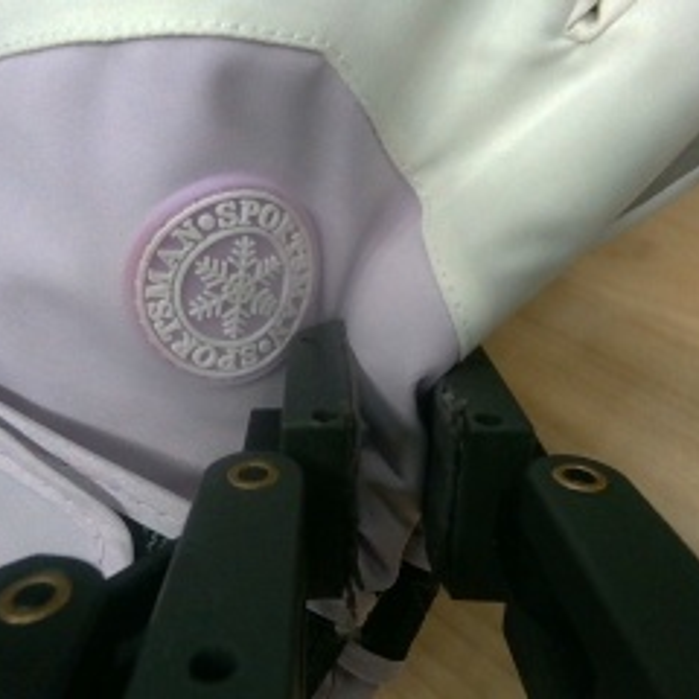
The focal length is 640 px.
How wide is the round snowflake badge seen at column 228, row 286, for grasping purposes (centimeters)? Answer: 2.4 centimeters
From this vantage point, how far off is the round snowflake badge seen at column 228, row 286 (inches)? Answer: 3.6 inches
